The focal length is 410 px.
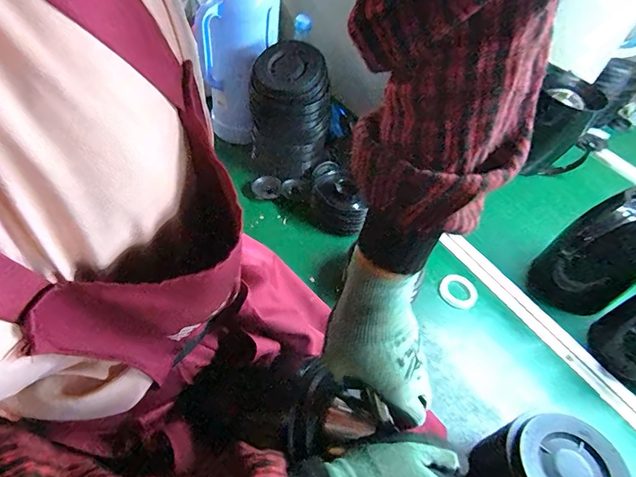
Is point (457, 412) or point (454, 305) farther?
point (454, 305)

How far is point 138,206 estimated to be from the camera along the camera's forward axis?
19.2cm

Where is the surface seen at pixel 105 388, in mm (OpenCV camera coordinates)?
(-168, 119, 308)

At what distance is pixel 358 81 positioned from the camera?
2.791 ft

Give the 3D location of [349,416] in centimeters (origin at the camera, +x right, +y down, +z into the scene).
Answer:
(2.7, 16.3, 38.1)

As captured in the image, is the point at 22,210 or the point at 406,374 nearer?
the point at 22,210

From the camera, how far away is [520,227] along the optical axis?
0.851 metres

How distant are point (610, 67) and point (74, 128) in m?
1.179

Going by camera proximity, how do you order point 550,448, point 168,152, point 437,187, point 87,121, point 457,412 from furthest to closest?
point 457,412 → point 550,448 → point 437,187 → point 168,152 → point 87,121

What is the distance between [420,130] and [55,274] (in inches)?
8.34

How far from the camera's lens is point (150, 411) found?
40.3 cm

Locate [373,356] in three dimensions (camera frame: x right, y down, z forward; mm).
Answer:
(40, 90, 319)

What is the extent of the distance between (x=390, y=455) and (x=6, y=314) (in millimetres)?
287

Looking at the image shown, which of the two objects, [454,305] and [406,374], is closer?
[406,374]

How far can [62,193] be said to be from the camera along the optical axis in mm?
167

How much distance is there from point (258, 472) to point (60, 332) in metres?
0.165

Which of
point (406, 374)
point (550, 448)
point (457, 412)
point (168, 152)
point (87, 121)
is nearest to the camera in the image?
point (87, 121)

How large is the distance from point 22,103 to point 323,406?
1.129ft

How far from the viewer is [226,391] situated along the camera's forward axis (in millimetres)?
421

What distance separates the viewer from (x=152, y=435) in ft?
1.335

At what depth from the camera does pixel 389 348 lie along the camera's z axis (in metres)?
0.316

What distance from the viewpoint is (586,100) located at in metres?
0.822

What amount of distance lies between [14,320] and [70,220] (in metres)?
0.057
